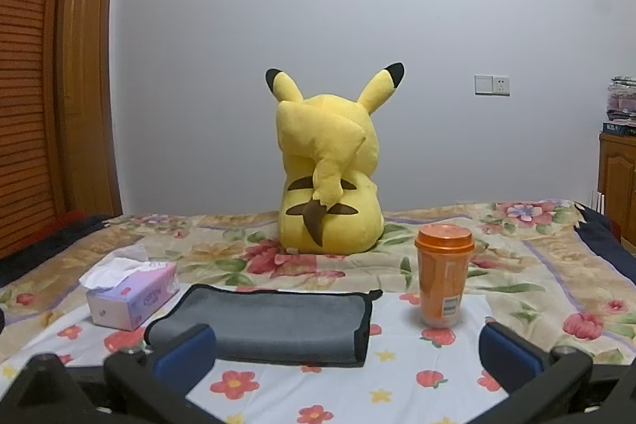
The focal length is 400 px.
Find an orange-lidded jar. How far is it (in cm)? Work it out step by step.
Position in the image: (444, 247)
Edge pixels: (419, 277), (466, 273)
Size in the image = √((466 − 419)² + (277 − 273)²) = 47 px
Real size ≈ 6.4 cm
Depth = focal length × real size / size in the image = 400 × 6.4 / 47 = 54.5 cm
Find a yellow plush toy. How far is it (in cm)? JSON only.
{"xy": [327, 140], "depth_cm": 79.4}
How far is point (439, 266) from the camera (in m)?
0.508
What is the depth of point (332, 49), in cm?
169.3
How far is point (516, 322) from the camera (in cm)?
55.7
